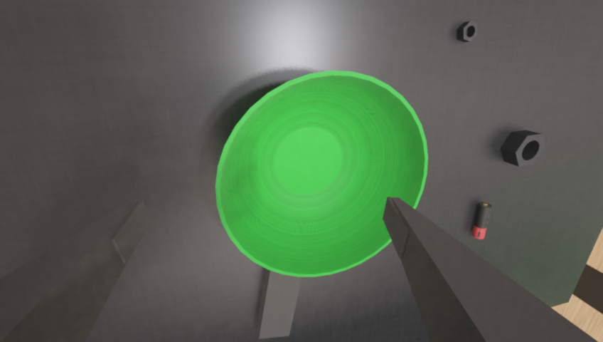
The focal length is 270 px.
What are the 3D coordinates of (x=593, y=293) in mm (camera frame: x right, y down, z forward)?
(1834, 771, 1700)

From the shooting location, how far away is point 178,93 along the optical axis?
227mm

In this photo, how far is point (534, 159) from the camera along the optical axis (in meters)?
0.329

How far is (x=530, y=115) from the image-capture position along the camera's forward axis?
12.98 inches

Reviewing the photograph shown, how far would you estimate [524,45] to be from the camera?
0.292 meters

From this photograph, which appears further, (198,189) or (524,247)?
(524,247)

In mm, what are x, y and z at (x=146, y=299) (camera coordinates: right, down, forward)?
(-167, 138, 291)

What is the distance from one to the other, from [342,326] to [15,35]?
1.483ft

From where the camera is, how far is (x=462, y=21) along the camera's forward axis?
0.872ft

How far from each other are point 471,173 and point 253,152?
274 millimetres

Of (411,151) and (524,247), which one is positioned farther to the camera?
(524,247)

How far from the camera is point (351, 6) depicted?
236 mm

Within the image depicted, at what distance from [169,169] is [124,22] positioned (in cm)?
11.9

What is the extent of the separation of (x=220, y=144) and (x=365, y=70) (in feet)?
0.507

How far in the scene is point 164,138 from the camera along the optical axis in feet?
0.778

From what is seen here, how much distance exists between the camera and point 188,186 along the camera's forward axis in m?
0.258

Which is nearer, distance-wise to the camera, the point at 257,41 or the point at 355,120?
the point at 257,41
